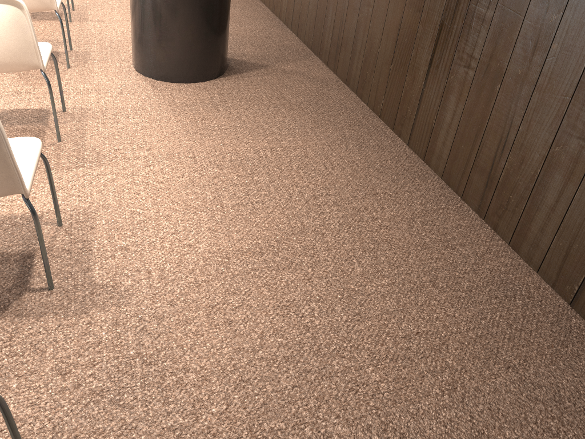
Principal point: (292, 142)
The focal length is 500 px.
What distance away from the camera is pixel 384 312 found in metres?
2.19

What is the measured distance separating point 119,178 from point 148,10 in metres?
1.54

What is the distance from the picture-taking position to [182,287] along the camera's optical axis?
2.17 m

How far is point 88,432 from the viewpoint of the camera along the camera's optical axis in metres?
1.60

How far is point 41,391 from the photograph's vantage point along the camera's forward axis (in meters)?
1.70

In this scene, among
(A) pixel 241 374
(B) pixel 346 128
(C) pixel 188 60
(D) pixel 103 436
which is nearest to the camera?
(D) pixel 103 436

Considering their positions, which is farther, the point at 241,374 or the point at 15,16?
the point at 15,16

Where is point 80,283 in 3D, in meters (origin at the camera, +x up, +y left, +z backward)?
(-0.60, 0.90, -2.12)

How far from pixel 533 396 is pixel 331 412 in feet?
2.62

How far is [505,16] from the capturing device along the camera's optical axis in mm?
2622

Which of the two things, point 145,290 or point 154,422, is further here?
point 145,290

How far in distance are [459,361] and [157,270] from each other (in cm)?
133

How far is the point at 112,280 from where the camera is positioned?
2.16 metres

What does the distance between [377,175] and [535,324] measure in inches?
48.8

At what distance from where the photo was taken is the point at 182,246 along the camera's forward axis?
7.85 feet

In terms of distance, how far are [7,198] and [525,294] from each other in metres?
2.61

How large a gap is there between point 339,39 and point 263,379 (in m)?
3.23

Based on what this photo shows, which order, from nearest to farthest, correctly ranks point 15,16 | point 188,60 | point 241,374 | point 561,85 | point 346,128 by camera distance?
point 241,374 < point 561,85 < point 15,16 < point 346,128 < point 188,60

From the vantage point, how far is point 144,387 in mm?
1754

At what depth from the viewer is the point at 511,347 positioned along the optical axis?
210 cm

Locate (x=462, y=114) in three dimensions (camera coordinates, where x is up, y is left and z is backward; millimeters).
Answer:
(164, -1014, -2988)

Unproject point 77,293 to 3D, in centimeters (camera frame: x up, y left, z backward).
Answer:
(-63, 89, -208)

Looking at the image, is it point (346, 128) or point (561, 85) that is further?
point (346, 128)
